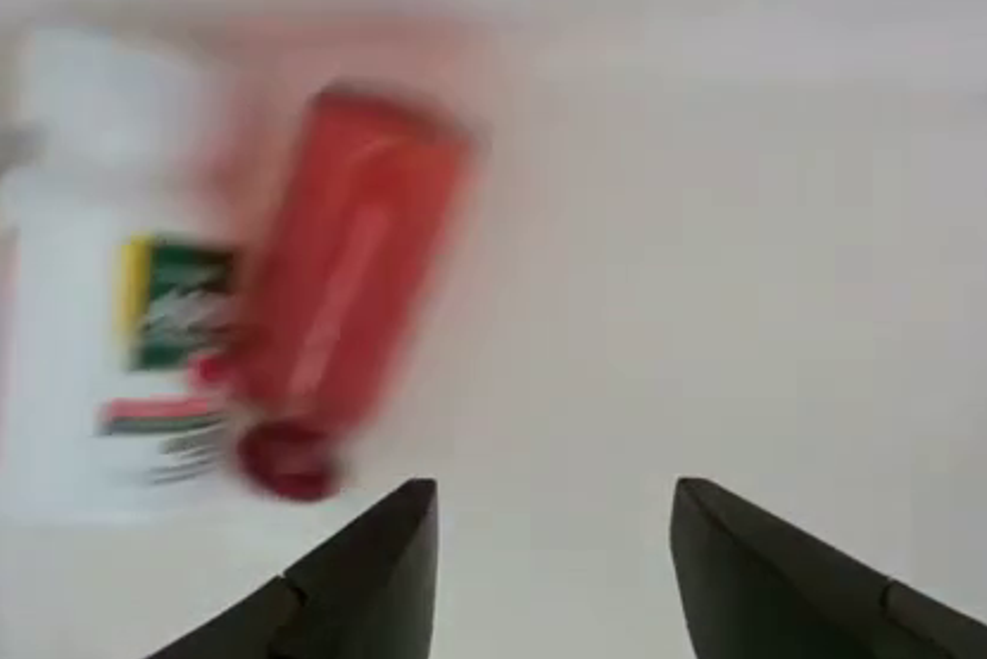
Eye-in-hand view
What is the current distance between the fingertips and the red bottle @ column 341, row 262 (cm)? ~9.0 cm
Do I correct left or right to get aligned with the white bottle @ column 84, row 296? Left
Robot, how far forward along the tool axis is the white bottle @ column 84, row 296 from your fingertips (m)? ~0.070 m
